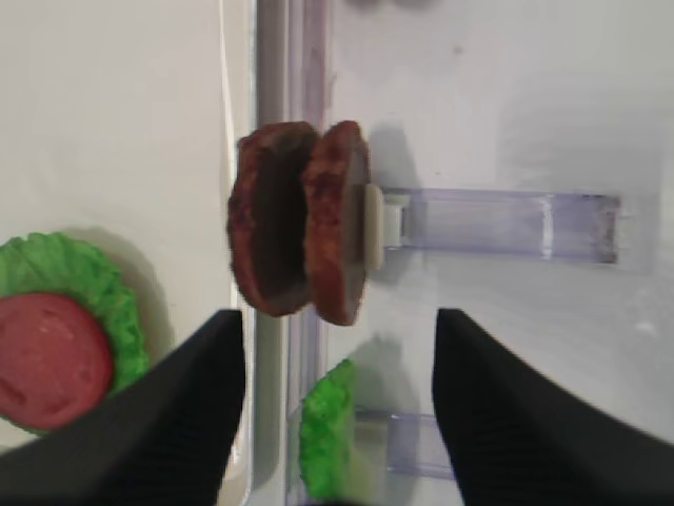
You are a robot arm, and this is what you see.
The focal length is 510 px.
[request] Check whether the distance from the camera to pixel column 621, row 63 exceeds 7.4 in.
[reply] yes
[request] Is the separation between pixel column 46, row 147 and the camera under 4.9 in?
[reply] no
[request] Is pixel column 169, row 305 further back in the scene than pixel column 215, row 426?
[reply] yes
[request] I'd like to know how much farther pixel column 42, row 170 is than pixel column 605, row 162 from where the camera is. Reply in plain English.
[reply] How much farther pixel column 42, row 170 is than pixel column 605, row 162 from the camera: 2.2 in.
